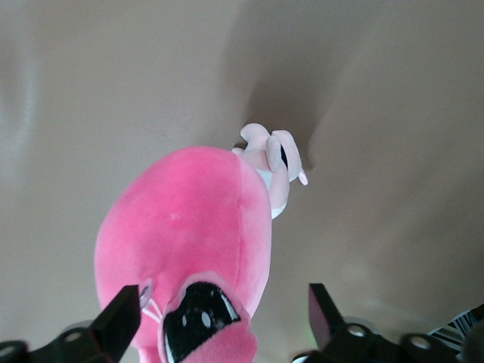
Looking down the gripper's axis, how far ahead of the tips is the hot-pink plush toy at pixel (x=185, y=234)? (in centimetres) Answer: 1.4 cm
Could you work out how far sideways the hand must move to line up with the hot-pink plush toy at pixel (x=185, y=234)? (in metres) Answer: left: 0.024 m
